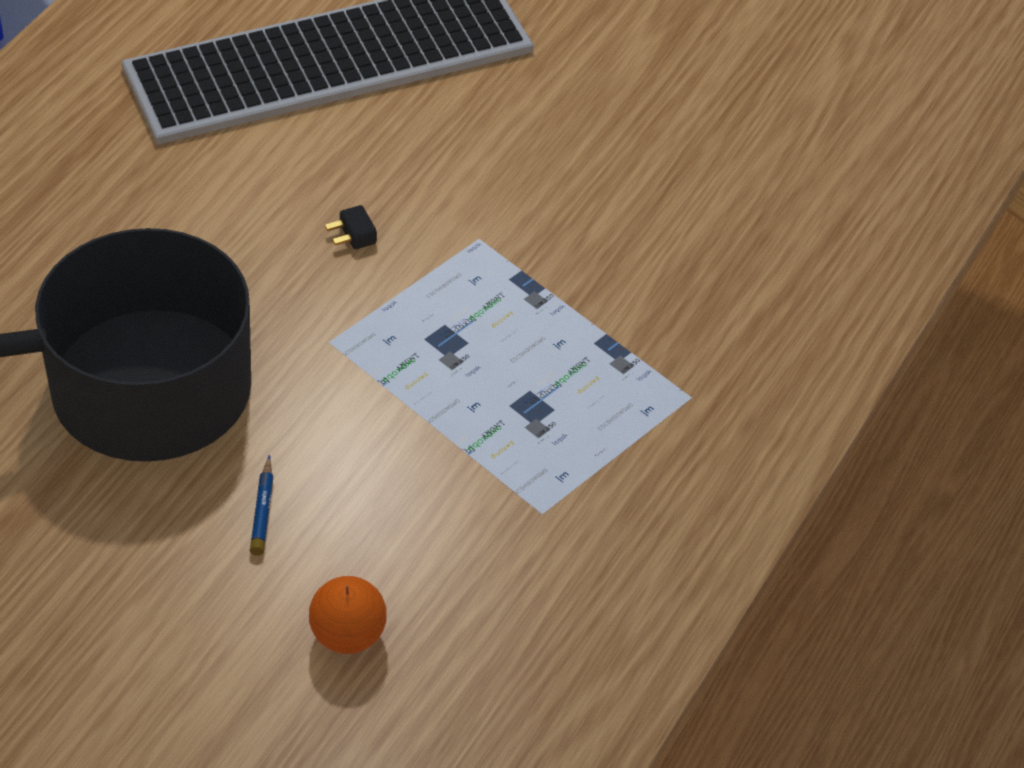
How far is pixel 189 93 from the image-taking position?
264.1 centimetres

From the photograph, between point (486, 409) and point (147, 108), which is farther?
point (147, 108)

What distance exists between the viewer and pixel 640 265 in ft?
8.28

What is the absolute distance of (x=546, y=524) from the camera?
2299 mm

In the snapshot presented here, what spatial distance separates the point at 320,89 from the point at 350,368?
390 millimetres

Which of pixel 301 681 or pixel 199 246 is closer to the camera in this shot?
pixel 301 681

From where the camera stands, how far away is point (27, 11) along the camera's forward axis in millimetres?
3369

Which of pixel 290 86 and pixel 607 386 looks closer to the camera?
pixel 607 386

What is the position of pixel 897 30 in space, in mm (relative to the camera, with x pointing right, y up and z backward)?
(436, 400, -2780)

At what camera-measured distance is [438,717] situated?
2155 mm

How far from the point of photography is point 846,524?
10.262 ft

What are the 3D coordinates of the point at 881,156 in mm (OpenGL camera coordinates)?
(398, 245, -2644)

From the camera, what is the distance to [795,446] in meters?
2.37

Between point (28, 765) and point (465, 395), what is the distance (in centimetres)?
56.7

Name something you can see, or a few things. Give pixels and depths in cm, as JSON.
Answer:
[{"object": "keyboard", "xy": [317, 61], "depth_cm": 268.7}, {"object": "marker", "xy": [262, 510], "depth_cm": 228.0}]

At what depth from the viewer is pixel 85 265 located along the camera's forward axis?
2.37 meters

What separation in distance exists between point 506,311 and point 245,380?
287 millimetres

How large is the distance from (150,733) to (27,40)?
92.3cm
